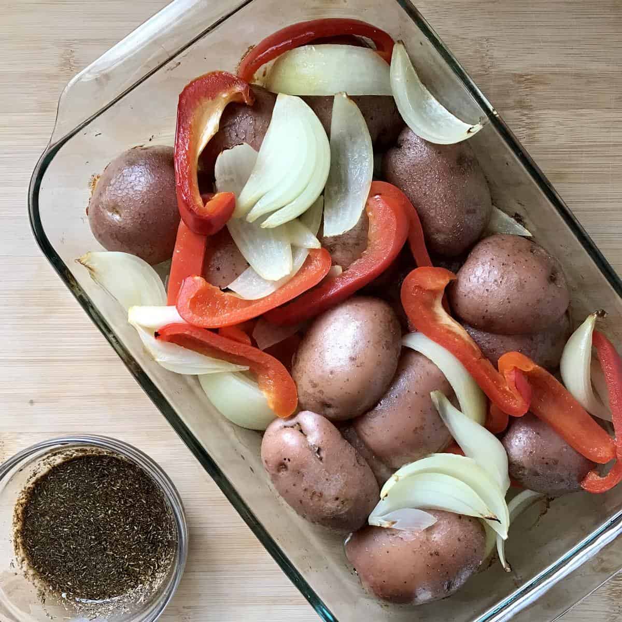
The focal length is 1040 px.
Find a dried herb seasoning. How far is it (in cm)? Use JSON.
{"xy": [95, 529], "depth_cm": 61.3}
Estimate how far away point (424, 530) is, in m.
0.52
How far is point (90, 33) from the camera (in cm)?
59.1
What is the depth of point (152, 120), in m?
0.55
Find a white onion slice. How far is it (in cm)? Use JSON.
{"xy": [346, 167], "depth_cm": 52.9}
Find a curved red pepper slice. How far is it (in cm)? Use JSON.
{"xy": [195, 140], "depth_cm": 51.7}
